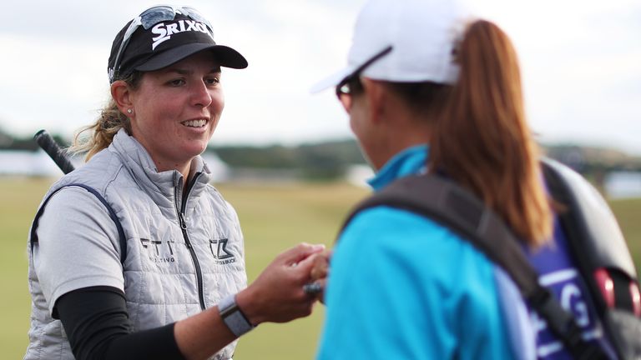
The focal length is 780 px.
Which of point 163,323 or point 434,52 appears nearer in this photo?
point 434,52

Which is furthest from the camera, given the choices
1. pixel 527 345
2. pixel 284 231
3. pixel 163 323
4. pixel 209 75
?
pixel 284 231

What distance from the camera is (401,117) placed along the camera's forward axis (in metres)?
1.62

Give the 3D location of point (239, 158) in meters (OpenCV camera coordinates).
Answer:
(-5.27, -1.38, 50.50)

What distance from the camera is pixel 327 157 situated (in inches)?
2029

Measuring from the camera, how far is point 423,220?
55.3 inches

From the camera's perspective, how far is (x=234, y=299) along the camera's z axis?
237 cm

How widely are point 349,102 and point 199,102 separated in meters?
1.28

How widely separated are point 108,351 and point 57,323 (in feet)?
0.96

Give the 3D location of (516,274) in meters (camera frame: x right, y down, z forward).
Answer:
(0.36, 0.17, 1.42)

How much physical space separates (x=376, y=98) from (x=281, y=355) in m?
6.65

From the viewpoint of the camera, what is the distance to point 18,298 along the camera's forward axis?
36.4ft

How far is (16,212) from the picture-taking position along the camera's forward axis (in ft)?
76.0

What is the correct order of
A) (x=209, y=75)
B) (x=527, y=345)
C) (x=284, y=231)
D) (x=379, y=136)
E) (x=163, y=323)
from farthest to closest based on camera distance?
(x=284, y=231)
(x=209, y=75)
(x=163, y=323)
(x=379, y=136)
(x=527, y=345)

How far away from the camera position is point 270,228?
2255 cm

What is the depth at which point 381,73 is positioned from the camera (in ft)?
5.25

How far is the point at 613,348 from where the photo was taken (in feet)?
4.99

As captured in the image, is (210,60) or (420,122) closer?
(420,122)

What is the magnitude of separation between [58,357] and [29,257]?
36 centimetres

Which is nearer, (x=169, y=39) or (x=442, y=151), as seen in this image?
(x=442, y=151)

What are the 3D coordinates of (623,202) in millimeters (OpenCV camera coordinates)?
(10366, 758, 26703)

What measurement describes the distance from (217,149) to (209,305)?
47.0 meters

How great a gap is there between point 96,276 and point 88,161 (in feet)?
2.15
